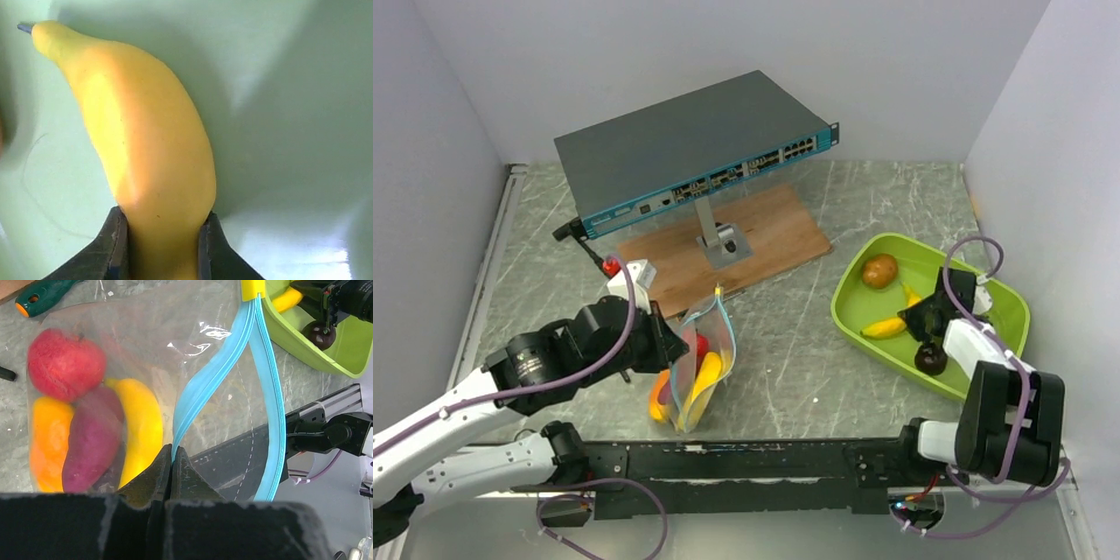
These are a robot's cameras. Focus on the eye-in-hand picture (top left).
Checking the surface at (23, 133) against the yellow banana at (148, 134), the one with less depth is the yellow banana at (148, 134).
Checking the surface at (8, 185) against the surface at (253, 82), the one with less depth is the surface at (253, 82).
The range from the camera to the surface at (250, 30) is 0.128 metres.
